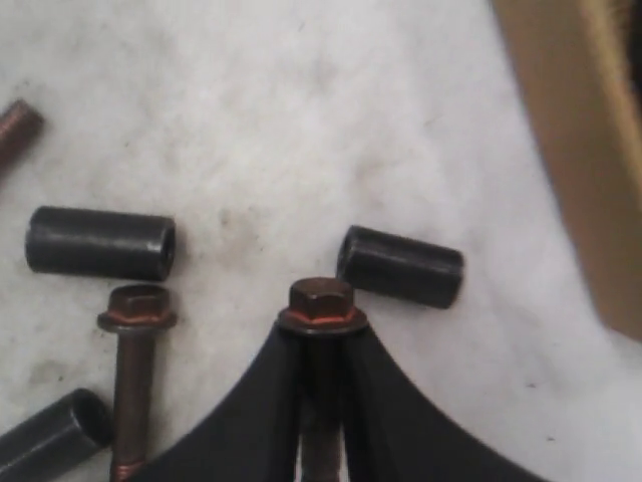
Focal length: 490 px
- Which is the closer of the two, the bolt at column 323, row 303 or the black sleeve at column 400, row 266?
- The bolt.
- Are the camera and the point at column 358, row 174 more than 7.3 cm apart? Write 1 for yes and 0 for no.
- 1
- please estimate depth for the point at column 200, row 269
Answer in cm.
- Approximately 14.4 cm.
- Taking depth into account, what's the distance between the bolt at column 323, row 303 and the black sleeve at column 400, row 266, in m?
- Approximately 0.035 m.
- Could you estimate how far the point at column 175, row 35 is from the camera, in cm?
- Approximately 13.9 cm.
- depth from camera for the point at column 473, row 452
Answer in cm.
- Approximately 6.6 cm.
